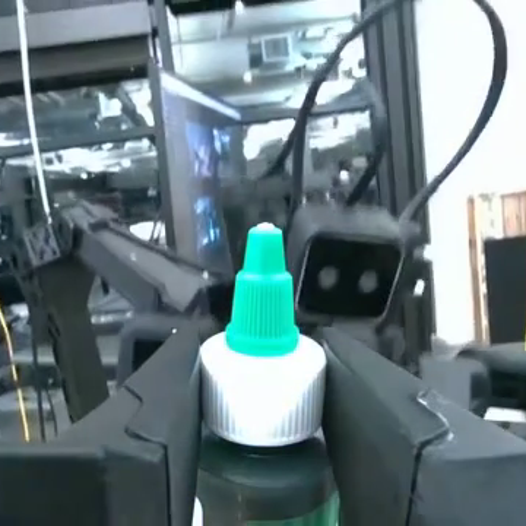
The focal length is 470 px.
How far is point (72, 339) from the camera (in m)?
0.498
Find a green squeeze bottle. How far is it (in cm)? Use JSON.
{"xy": [265, 468], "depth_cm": 8.8}
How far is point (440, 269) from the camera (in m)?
3.216
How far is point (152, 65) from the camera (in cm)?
71.2
